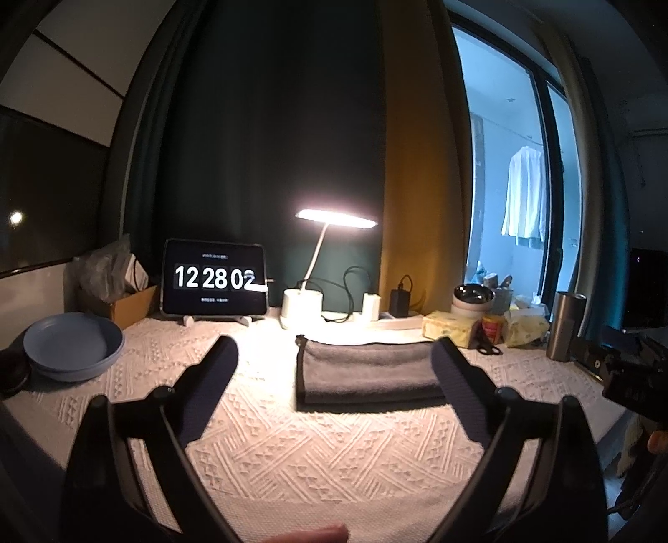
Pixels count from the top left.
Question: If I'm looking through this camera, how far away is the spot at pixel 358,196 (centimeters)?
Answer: 63.5 cm

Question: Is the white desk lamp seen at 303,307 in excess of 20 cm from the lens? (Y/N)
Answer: Y

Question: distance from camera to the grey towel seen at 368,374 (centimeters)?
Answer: 37.0 cm

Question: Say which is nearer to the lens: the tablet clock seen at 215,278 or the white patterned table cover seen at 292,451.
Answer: the white patterned table cover

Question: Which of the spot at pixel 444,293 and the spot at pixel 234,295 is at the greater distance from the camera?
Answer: the spot at pixel 444,293

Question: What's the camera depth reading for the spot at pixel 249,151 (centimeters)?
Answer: 58.0 cm

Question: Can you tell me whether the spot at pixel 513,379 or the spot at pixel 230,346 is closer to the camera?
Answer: the spot at pixel 230,346

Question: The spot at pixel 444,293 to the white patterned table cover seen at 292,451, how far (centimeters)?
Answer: 61.0 cm

